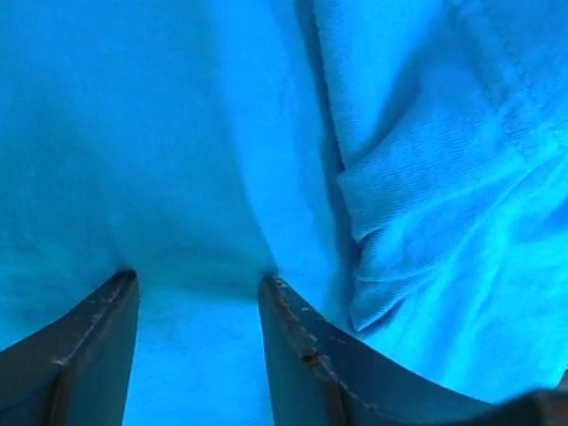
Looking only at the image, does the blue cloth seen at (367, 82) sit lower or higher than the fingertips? higher
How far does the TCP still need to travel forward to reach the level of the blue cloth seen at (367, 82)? 1.0 centimeters
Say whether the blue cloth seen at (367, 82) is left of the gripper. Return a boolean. false
